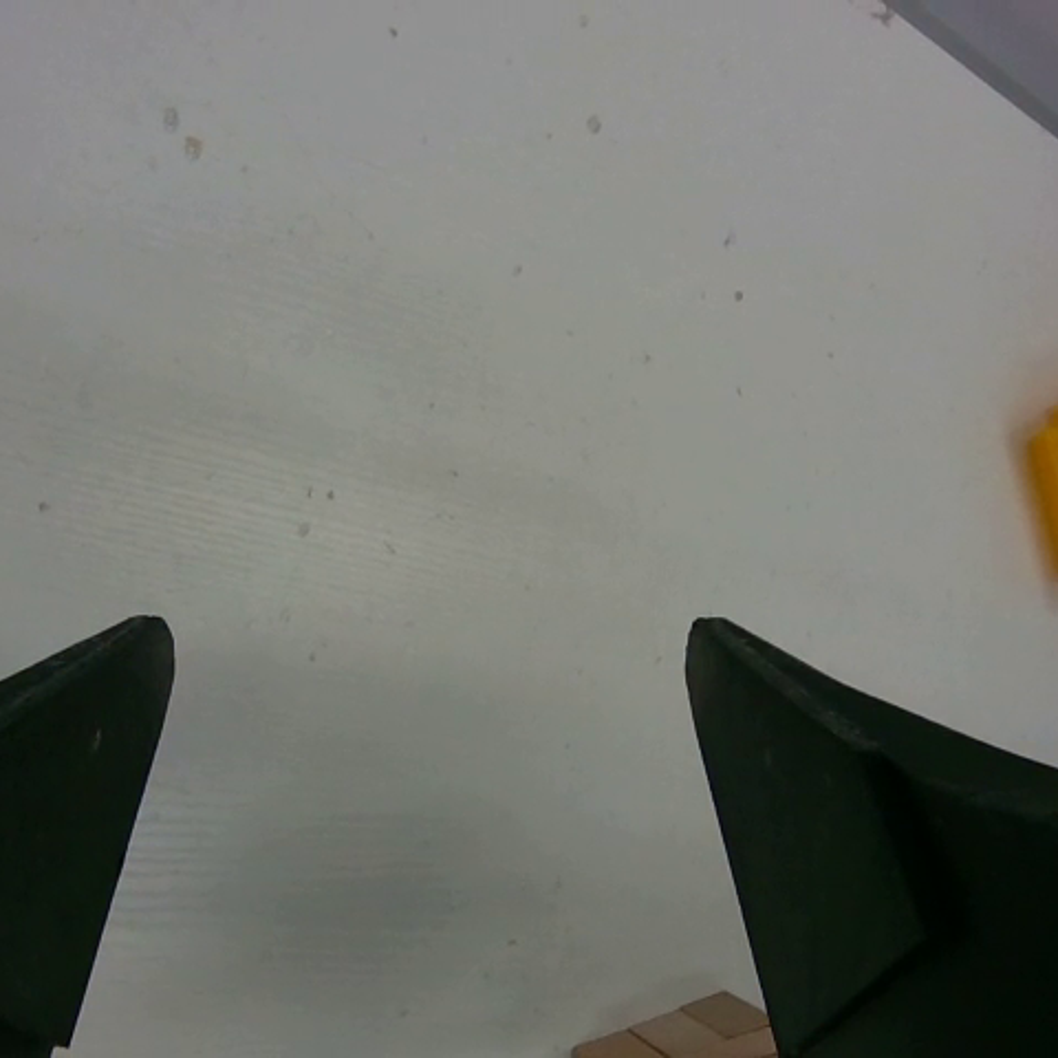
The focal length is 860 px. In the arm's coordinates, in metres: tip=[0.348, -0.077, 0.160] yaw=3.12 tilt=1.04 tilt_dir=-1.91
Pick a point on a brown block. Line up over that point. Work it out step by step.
Brown block: pixel (721, 1012)
Going straight down, the gripper lands at: (211, 659)
Error right in the picture ≈ 0.225 m
Error up in the picture ≈ -0.157 m
Picture right, in the arm's axes = (cos(yaw), sin(yaw)) = (cos(3.12), sin(3.12)) = (-1.000, 0.022)
Picture up, in the arm's axes = (-sin(yaw), cos(yaw)) = (-0.022, -1.000)
Move = error right × picture right + error up × picture up = 0.225 × (-1.000, 0.022) + (-0.157) × (-0.022, -1.000) = (-0.222, 0.162) m
Goal = tip + move = (0.348, -0.077) + (-0.222, 0.162) = (0.126, 0.085) m
Distance to move = √((-0.222)² + 0.162²) = 0.275 m
Lined up before the move (within 0.02 m)? 0.275 ≥ 0.02, so no
